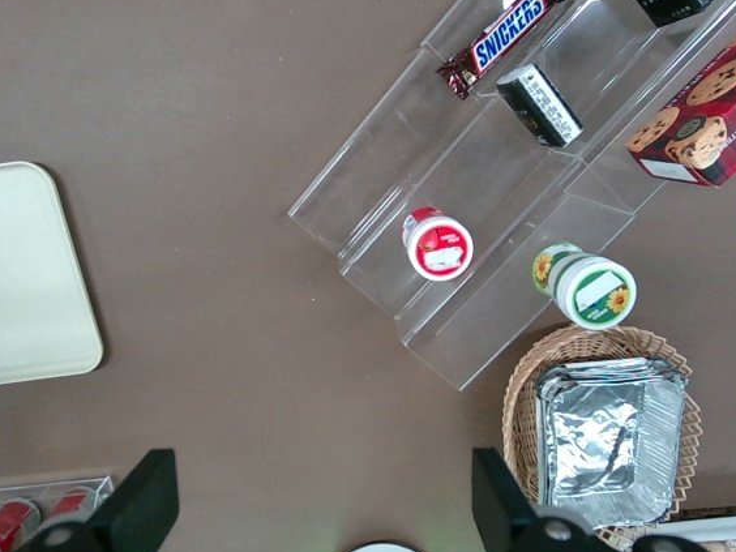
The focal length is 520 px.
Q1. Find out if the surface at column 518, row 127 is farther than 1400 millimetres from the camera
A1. No

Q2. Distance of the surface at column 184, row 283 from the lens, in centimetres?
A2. About 61.2 centimetres

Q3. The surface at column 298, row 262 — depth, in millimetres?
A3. About 612 millimetres

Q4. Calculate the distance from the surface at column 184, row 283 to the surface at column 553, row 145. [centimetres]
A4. About 42.9 centimetres

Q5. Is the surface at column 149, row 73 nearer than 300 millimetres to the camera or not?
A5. No

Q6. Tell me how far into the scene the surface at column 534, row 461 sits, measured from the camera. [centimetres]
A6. About 63.5 centimetres

